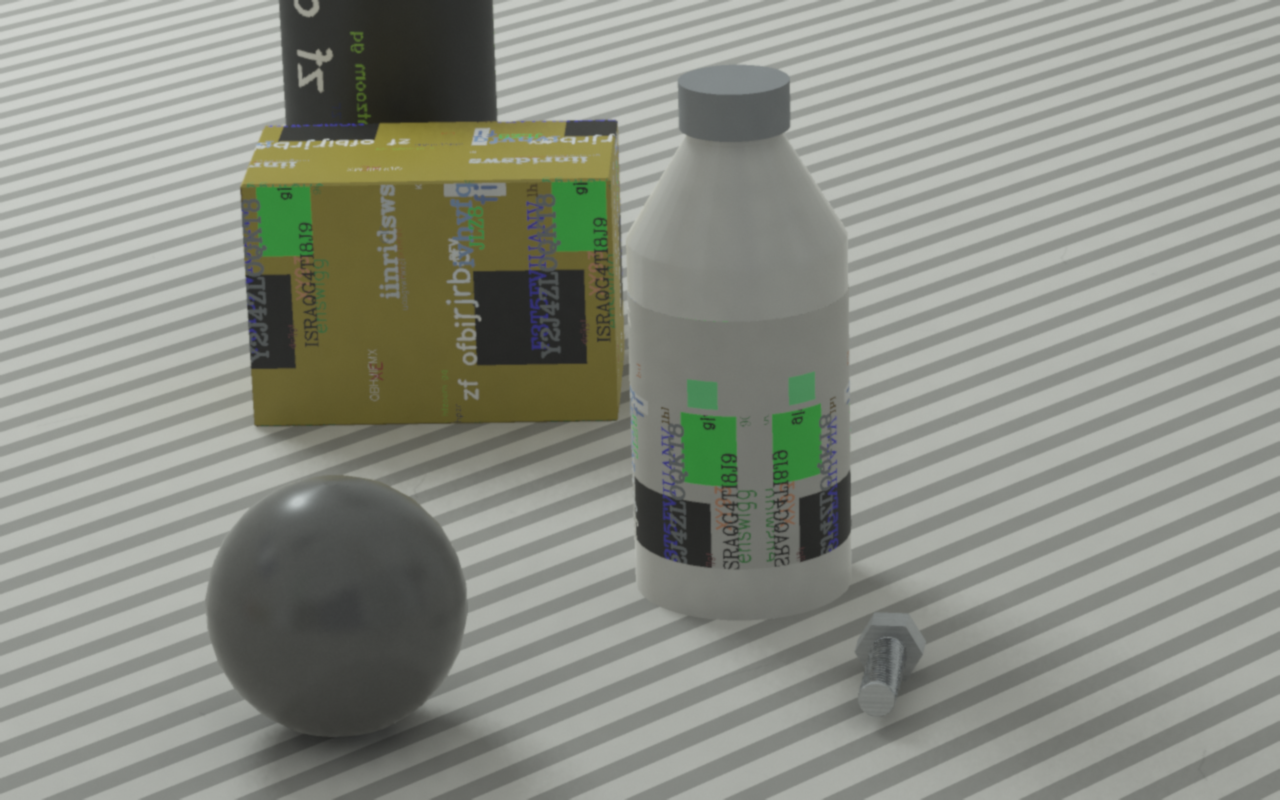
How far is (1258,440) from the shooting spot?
1.293 metres

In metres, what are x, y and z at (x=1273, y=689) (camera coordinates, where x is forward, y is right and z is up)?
(1.119, 0.164, -0.075)

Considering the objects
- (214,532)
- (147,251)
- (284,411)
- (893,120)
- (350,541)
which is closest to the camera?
(350,541)

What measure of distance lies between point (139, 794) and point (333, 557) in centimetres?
7.7

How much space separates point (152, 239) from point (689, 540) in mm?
401

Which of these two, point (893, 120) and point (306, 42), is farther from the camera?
point (893, 120)

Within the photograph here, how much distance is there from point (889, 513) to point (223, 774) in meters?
0.245

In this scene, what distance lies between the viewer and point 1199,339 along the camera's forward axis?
4.532ft

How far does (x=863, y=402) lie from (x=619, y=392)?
0.075 meters

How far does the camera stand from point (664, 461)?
116.5 centimetres

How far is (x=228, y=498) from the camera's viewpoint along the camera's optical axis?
127.0cm

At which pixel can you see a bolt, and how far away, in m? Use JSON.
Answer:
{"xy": [887, 659], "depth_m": 1.113}

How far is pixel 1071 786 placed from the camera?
106.6cm

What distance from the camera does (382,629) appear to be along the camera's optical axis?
1.071 m

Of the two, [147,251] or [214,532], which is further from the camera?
[147,251]

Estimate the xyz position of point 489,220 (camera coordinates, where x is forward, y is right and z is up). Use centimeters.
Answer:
(130.2, -4.5, 5.4)

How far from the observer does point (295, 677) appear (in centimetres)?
107.4

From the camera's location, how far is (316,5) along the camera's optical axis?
1.375 metres

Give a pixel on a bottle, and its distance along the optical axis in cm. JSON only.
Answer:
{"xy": [739, 364], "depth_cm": 114.7}
